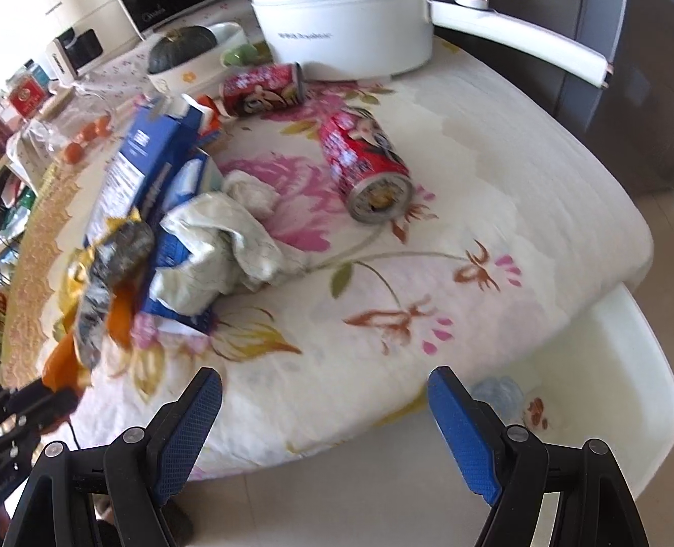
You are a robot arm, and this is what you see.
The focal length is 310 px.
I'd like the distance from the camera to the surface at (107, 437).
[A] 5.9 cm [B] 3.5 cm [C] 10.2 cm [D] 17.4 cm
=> D
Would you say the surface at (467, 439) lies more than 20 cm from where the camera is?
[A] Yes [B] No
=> B
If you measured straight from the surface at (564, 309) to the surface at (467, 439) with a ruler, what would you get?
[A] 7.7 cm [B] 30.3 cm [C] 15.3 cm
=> C
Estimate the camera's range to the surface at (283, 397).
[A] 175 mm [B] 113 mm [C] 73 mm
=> A
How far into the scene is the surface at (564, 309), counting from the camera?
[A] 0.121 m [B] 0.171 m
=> B
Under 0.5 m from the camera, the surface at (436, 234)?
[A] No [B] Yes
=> B
